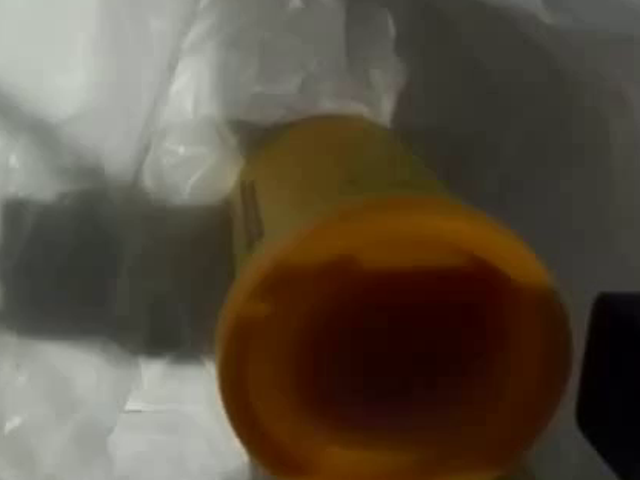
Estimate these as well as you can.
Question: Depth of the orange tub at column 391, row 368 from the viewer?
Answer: 7.1 in

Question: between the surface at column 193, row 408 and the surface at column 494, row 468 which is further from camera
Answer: the surface at column 193, row 408

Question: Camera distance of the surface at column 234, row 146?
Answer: 8.3 in

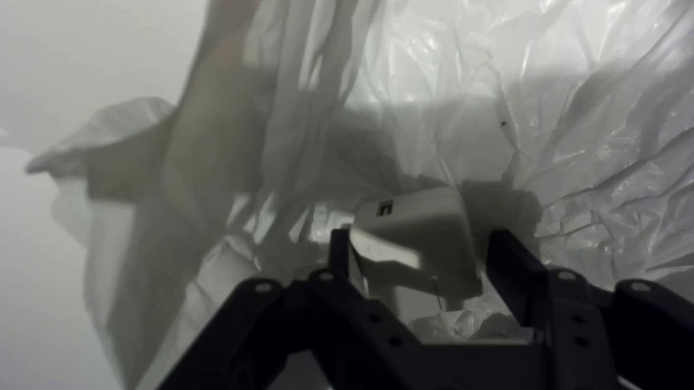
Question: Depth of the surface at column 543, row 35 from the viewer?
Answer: 5.5 in

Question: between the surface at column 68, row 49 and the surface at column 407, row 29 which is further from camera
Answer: the surface at column 68, row 49

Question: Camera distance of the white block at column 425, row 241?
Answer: 5.4 in

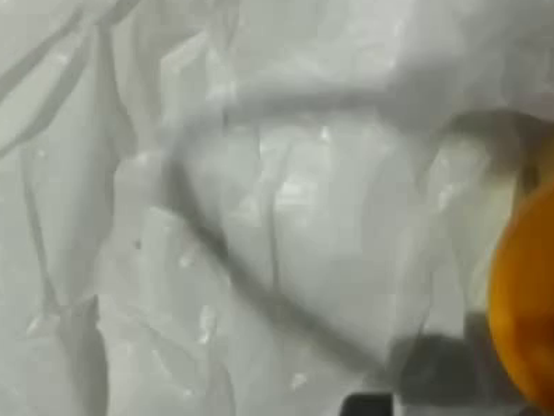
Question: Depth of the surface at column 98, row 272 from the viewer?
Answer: 9.3 in

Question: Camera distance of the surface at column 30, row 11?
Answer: 8.6 in

